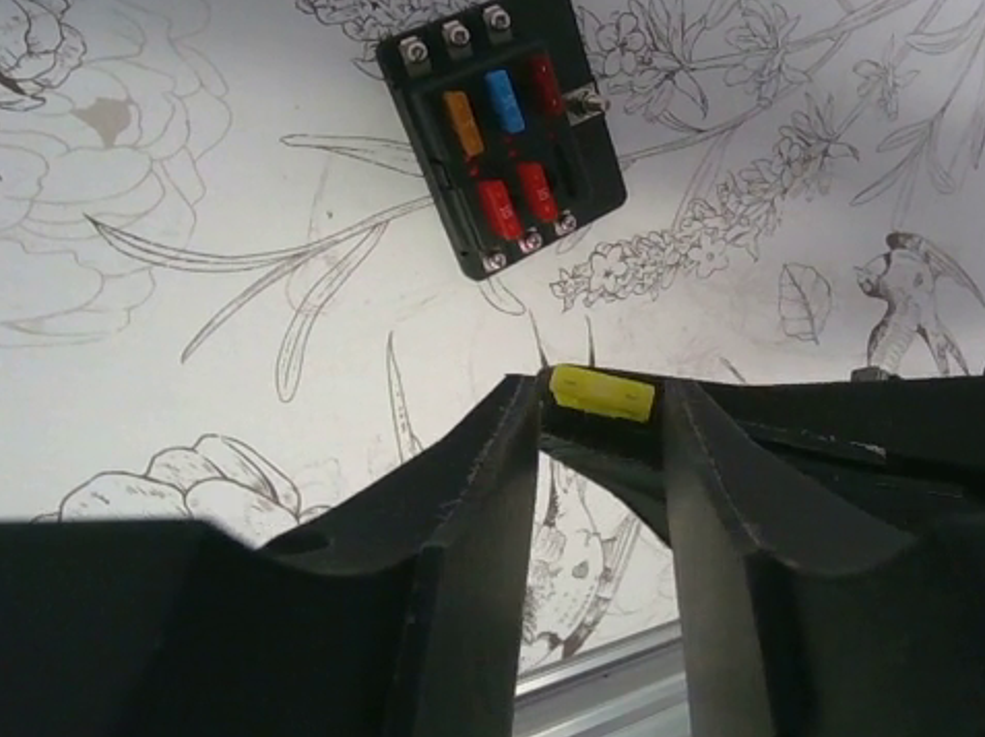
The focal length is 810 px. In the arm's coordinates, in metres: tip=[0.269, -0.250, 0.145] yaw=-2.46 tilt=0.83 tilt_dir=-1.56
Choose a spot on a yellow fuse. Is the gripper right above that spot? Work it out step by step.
Yellow fuse: at (604, 395)
Going straight down, the gripper lands at: (349, 261)
Offset right in the picture ≈ 0.004 m
Offset up in the picture ≈ -0.001 m
Picture right, in the arm's axes = (cos(yaw), sin(yaw)) = (cos(-2.46), sin(-2.46)) = (-0.777, -0.630)
Picture up, in the arm's axes = (-sin(yaw), cos(yaw)) = (0.630, -0.777)
Move = offset right × picture right + offset up × picture up = 0.004 × (-0.777, -0.630) + (-0.001) × (0.630, -0.777) = (-0.004, -0.002) m
Target = tip + move = (0.269, -0.250) + (-0.004, -0.002) = (0.265, -0.252) m
Length of the move = √((-0.004)² + (-0.002)²) = 0.004 m
Lined up (within 0.02 m)? 0.004 < 0.02, so yes
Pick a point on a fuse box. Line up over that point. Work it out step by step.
Fuse box: at (500, 129)
Going straight down, the gripper lands at: (349, 261)
Offset right in the picture ≈ 0.045 m
Offset up in the picture ≈ 0.041 m
Picture right, in the arm's axes = (cos(yaw), sin(yaw)) = (cos(-2.46), sin(-2.46)) = (-0.777, -0.630)
Picture up, in the arm's axes = (-sin(yaw), cos(yaw)) = (0.630, -0.777)
Move = offset right × picture right + offset up × picture up = 0.045 × (-0.777, -0.630) + 0.041 × (0.630, -0.777) = (-0.009, -0.060) m
Target = tip + move = (0.269, -0.250) + (-0.009, -0.060) = (0.260, -0.310) m
Length of the move = √((-0.009)² + (-0.060)²) = 0.061 m
Lined up already (within 0.02 m)? 0.061 ≥ 0.02, so no
